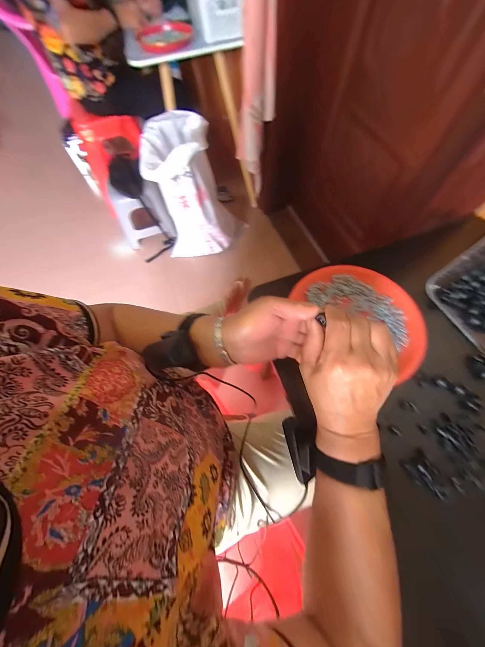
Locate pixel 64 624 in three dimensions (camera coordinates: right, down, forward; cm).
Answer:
(-9.4, 15.9, 12.3)

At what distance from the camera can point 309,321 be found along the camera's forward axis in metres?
0.265

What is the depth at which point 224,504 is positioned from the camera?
0.364m

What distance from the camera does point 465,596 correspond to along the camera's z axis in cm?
31.0

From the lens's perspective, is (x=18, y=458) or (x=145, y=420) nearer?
(x=18, y=458)

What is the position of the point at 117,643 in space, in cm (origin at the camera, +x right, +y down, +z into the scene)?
(-7.2, 18.3, 13.4)

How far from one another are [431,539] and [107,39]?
1.829m

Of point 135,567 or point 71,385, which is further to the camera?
point 71,385

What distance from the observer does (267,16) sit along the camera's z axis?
0.730 metres

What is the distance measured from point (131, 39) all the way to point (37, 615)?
143.3 centimetres

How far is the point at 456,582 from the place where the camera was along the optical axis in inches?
12.83

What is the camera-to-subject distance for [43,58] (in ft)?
4.358

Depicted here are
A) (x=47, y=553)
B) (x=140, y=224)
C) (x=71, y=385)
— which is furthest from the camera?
(x=140, y=224)

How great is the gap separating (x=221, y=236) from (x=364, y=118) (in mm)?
762

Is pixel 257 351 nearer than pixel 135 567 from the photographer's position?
No

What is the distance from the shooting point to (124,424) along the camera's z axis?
22.3 cm

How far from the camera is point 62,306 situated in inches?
10.25

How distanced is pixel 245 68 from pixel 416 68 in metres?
0.727

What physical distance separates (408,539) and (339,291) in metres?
0.426

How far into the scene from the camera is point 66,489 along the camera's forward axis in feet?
0.553

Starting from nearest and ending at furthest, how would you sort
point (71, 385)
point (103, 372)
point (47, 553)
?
point (47, 553), point (71, 385), point (103, 372)

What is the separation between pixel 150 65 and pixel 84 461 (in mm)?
1272

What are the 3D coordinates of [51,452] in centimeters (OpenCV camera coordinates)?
(-14.3, 9.7, 17.5)
